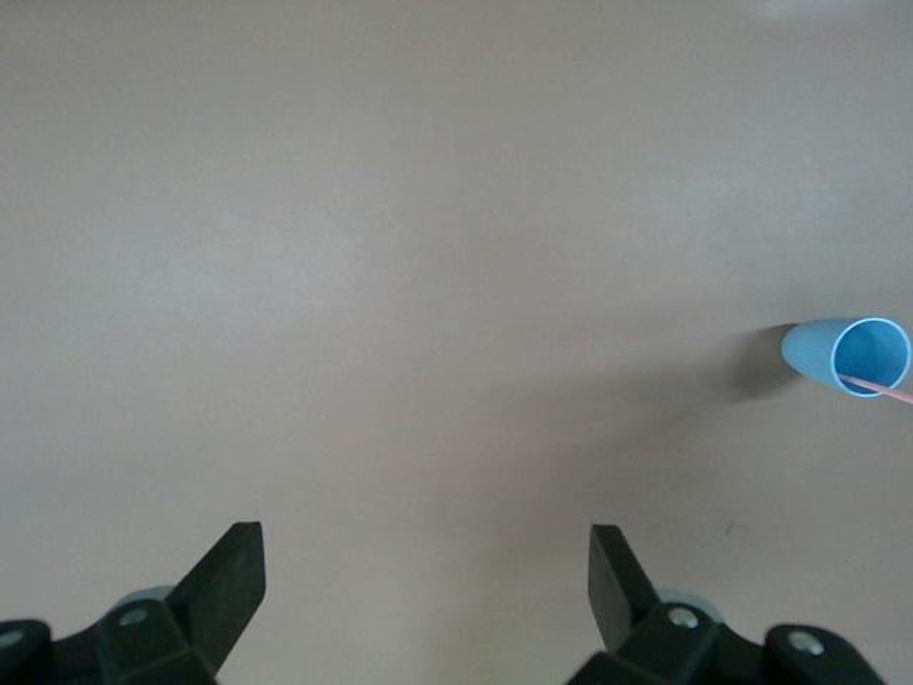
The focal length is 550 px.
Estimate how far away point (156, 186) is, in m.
0.605
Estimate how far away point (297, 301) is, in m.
0.622
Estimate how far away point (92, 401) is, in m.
0.630
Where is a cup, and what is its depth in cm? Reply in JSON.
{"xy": [848, 357], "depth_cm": 60.6}
